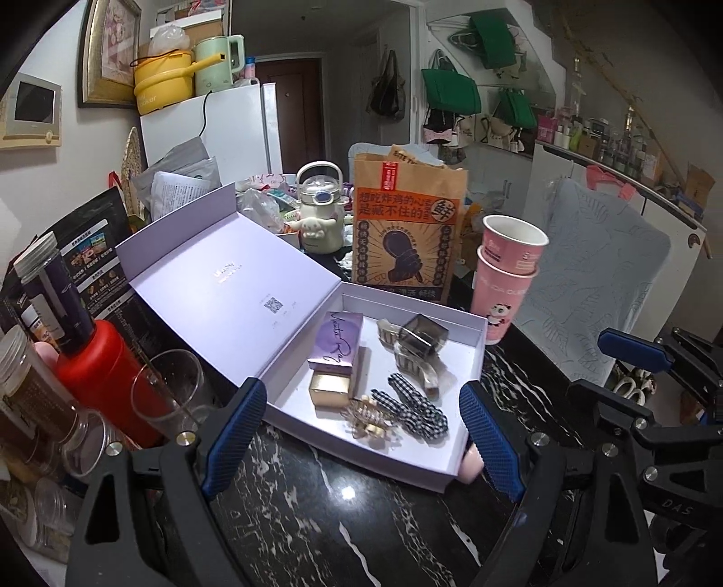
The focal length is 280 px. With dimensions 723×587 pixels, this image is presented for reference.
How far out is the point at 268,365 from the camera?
0.290m

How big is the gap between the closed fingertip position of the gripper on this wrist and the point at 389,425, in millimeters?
163

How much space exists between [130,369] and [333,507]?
0.846 ft

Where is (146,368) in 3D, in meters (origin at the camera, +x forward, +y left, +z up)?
(0.221, 0.223, -0.065)

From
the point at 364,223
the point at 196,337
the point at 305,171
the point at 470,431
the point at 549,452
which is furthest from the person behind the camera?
the point at 305,171

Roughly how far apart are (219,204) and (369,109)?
7.133 ft

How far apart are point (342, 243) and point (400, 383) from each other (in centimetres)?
36.8

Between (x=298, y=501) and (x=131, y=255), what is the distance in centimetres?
34.7

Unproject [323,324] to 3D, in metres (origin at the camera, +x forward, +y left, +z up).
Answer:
(0.342, 0.045, -0.024)

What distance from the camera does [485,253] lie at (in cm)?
31.6

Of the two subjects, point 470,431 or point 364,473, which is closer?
point 470,431

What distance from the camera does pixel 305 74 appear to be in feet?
8.812

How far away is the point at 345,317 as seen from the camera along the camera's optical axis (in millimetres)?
352

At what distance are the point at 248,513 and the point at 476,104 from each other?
2248 millimetres

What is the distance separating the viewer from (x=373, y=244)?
1.241ft

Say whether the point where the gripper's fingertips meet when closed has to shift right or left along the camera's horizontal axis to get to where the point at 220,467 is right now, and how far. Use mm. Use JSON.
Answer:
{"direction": "left", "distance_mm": 42}

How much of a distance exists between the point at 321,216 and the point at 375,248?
195 mm

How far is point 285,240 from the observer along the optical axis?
43.9 centimetres

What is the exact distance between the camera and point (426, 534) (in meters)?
0.193

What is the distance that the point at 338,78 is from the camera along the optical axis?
2.488m

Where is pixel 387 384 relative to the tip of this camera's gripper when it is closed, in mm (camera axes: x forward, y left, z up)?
(203, -34, -64)

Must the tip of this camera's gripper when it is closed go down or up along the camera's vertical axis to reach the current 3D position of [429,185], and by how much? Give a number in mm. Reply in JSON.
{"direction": "up", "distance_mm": 186}

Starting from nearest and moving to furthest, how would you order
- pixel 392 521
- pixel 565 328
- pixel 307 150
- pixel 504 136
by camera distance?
pixel 392 521, pixel 565 328, pixel 504 136, pixel 307 150

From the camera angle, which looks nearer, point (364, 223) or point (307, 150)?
point (364, 223)

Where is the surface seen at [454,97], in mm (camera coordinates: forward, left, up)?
(1383, -624, 1386)

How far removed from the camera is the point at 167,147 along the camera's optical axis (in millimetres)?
667

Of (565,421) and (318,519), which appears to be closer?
(318,519)
